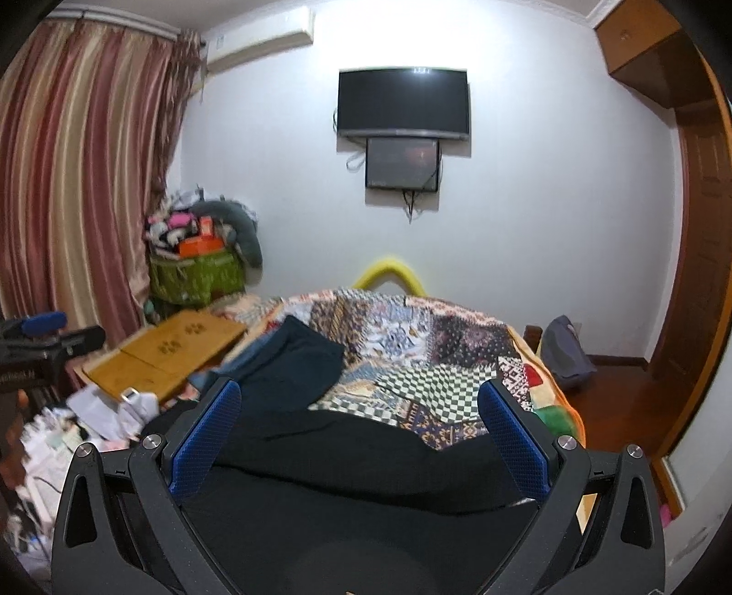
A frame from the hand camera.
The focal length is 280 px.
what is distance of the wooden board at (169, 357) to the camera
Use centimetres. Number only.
69.3
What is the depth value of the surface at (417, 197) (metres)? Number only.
1.477
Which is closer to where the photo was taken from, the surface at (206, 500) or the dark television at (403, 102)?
surface at (206, 500)
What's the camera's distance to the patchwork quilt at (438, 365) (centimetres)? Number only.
66.5
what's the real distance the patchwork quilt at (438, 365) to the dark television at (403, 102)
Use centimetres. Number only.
137.5
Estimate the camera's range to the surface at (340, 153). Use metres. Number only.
1.492
